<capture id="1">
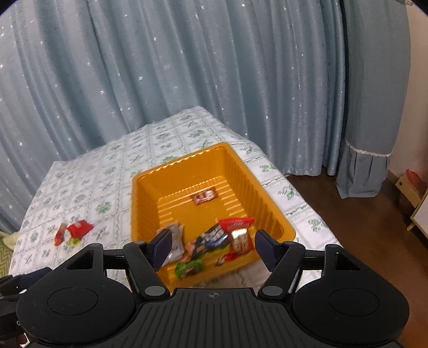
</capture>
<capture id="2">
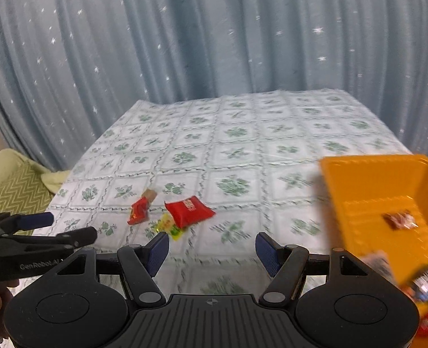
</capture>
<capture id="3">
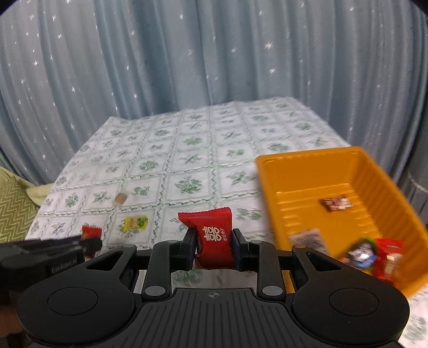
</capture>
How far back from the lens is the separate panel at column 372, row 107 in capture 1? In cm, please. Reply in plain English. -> About 76.1 centimetres.
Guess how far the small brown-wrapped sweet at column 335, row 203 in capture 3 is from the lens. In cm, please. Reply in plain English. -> About 28.3 centimetres from the camera.
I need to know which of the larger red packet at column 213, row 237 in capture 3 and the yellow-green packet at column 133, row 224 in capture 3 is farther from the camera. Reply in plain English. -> The yellow-green packet is more distant.
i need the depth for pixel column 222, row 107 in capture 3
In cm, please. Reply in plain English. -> That's 69.0 centimetres.
